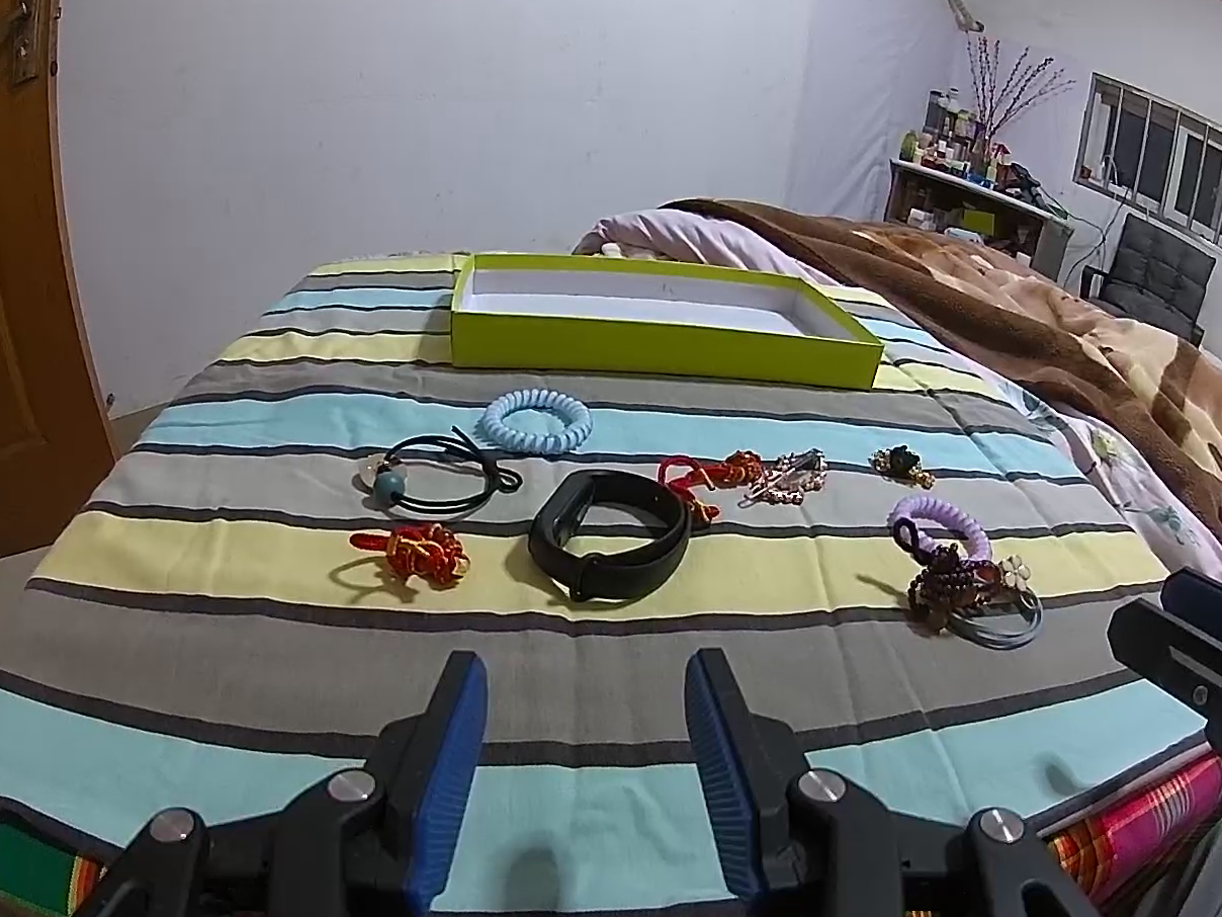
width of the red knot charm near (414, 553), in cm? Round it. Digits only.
2

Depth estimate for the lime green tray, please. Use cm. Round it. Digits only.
35

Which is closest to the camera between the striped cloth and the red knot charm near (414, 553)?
striped cloth

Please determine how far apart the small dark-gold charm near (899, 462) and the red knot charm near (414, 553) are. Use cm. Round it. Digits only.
24

